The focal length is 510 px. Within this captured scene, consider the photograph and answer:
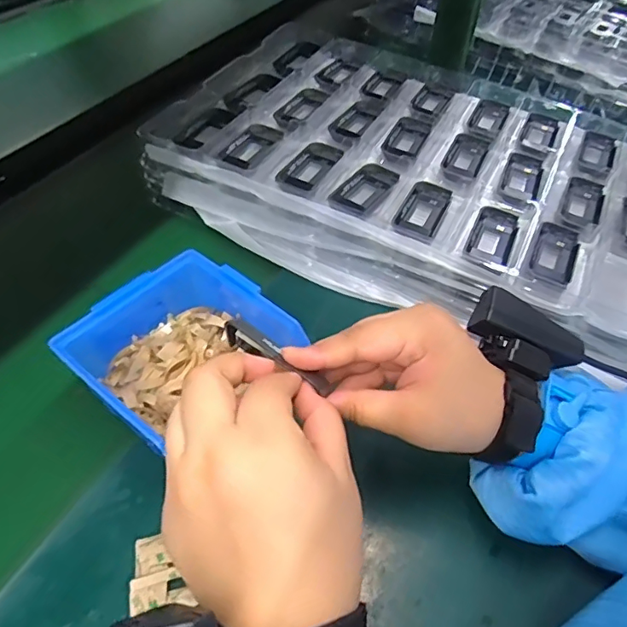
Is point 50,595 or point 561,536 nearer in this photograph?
point 561,536

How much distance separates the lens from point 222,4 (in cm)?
112.6

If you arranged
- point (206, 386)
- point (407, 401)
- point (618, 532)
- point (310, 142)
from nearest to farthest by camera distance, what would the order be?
point (206, 386)
point (407, 401)
point (618, 532)
point (310, 142)

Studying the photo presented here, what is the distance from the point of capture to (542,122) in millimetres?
533

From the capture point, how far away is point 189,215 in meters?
0.529

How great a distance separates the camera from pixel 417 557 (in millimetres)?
336

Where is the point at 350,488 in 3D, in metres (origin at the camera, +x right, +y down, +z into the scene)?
(0.018, 0.080, 0.238)

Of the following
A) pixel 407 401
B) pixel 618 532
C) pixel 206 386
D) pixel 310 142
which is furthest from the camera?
pixel 310 142

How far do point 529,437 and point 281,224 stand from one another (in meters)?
0.290

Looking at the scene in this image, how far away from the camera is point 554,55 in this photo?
0.674 meters

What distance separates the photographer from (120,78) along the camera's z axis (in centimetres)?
110.2

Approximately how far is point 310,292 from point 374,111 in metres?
0.222

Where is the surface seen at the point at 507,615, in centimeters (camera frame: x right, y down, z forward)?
(12.2, 18.9, 31.6)

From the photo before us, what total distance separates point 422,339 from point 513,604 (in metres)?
0.188

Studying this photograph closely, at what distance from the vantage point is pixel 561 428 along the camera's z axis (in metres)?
0.287

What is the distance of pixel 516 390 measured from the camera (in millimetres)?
291

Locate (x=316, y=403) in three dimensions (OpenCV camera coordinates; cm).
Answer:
(0.3, 4.7, 27.5)

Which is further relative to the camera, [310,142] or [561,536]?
[310,142]

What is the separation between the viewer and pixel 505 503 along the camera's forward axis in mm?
301

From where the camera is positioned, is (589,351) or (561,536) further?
(589,351)

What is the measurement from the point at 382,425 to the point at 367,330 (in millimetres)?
55

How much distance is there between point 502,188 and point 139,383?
35.6cm

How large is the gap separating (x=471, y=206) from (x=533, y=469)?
0.259 m
